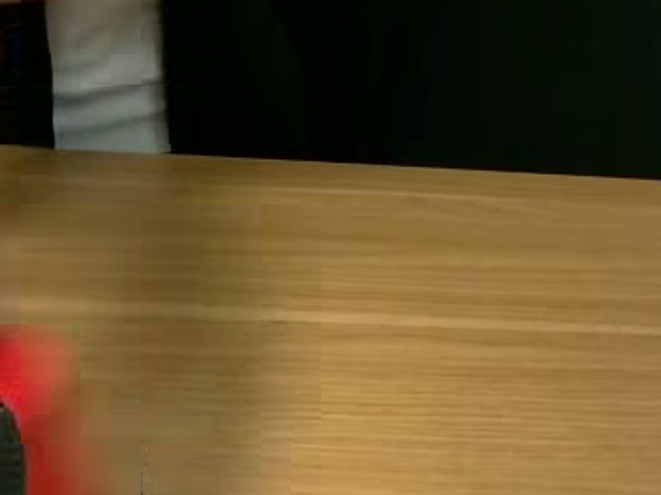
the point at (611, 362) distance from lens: 40.4 centimeters
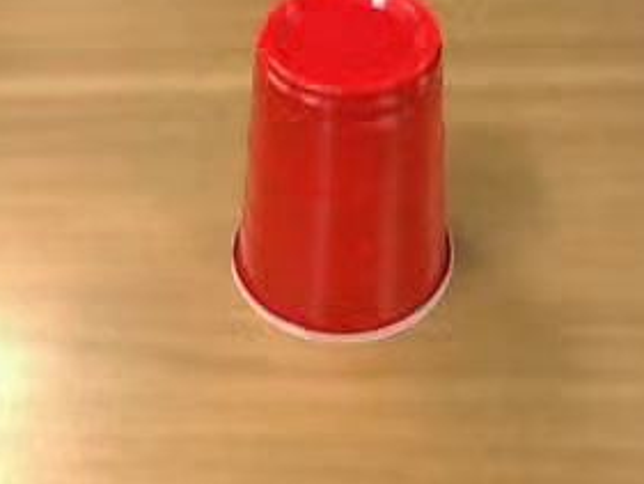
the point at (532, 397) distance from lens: 34.9 centimeters
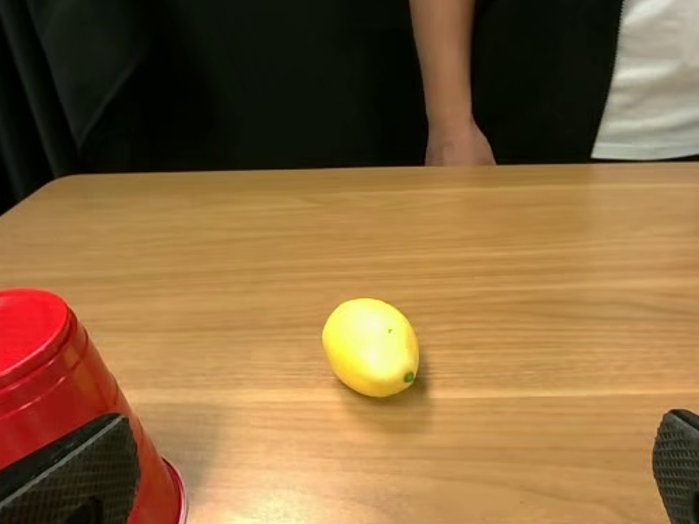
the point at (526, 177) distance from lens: 56.8 centimeters
